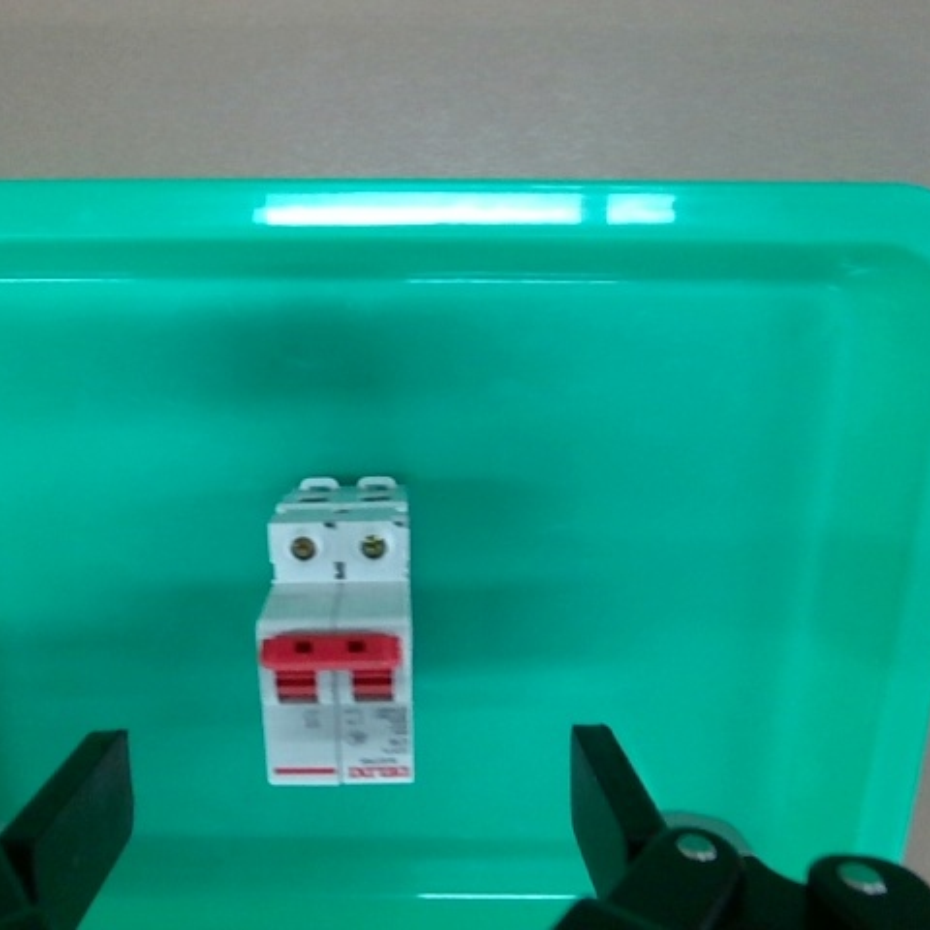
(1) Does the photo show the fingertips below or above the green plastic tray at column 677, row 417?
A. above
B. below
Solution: B
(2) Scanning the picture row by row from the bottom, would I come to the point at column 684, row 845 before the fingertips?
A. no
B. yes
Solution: B
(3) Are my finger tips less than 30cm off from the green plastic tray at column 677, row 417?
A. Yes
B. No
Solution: A
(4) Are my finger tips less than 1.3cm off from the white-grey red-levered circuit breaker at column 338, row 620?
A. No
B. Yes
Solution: A
